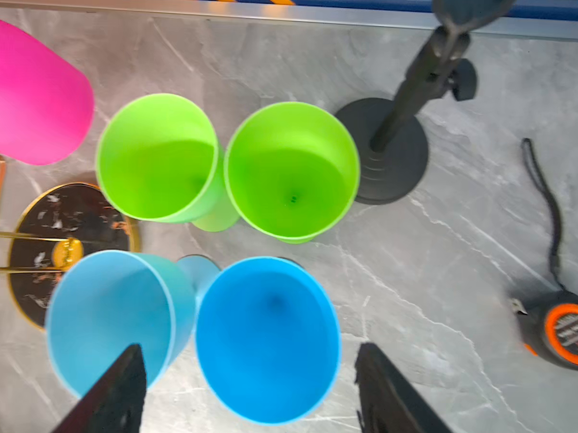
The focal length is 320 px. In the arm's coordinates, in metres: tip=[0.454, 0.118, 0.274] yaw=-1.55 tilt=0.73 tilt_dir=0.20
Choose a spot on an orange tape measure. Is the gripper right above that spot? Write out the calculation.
Orange tape measure: at (577, 329)
Going straight down, the gripper lands at: (284, 288)
Gap right in the picture ~ 0.246 m
Gap up in the picture ~ -0.026 m
Picture right, in the arm's axes = (cos(yaw), sin(yaw)) = (cos(-1.55), sin(-1.55)) = (0.021, -1.000)
Picture up, in the arm's axes = (-sin(yaw), cos(yaw)) = (1.000, 0.021)
Move = gap right * picture right + gap up * picture up = 0.246 * (0.021, -1.000) + (-0.026) * (1.000, 0.021) = (-0.021, -0.247) m
New position = tip + move = (0.454, 0.118) + (-0.021, -0.247) = (0.433, -0.129) m
Length of the move = sqrt((-0.021)**2 + (-0.247)**2) = 0.248 m
Lined up (within 0.02 m)? 0.248 >= 0.02, so no
